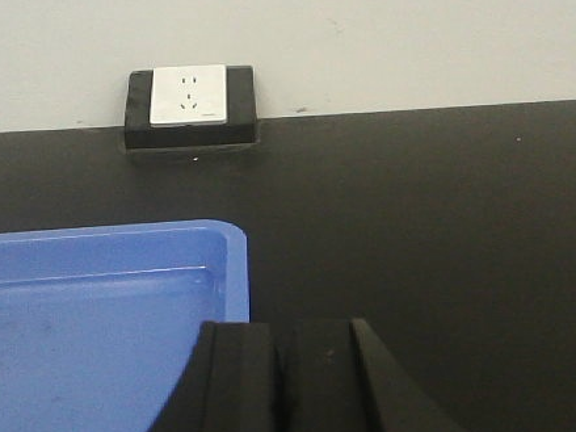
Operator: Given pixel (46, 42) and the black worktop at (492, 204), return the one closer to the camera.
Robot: the black worktop at (492, 204)
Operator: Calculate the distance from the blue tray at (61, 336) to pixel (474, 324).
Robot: approximately 26.1 cm
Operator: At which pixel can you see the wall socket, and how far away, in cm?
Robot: (190, 96), 71.1 cm
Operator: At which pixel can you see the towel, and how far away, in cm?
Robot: no towel in this image
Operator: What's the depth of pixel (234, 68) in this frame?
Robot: approximately 75.2 cm
